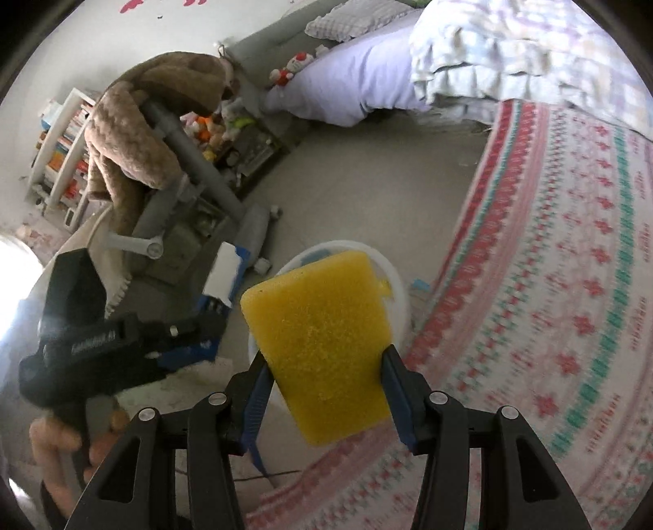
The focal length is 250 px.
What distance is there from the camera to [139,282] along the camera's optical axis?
4.347 feet

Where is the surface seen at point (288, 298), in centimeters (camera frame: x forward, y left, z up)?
(9.7, 1.5, -0.4)

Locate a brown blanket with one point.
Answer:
[135,122]

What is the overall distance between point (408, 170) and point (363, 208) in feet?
0.653

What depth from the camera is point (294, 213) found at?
993mm

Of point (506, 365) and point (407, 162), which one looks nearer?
point (506, 365)

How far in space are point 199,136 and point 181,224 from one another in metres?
0.562

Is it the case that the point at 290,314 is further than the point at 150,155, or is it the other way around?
the point at 150,155

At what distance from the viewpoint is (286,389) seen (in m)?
0.100

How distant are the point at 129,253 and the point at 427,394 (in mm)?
918

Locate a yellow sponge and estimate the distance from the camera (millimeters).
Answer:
(323,347), 99 millimeters

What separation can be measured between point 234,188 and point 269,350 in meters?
1.570

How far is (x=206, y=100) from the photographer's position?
23.94 inches

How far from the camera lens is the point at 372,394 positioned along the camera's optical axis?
0.104 metres

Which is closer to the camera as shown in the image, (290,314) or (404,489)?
(290,314)

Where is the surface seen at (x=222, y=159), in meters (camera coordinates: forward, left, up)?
(1.366, 0.679, 0.820)

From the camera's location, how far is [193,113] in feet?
3.488

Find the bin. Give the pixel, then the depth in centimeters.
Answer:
(392, 281), 21.2 centimeters

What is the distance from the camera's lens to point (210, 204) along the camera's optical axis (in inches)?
55.80

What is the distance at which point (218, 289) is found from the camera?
170 mm
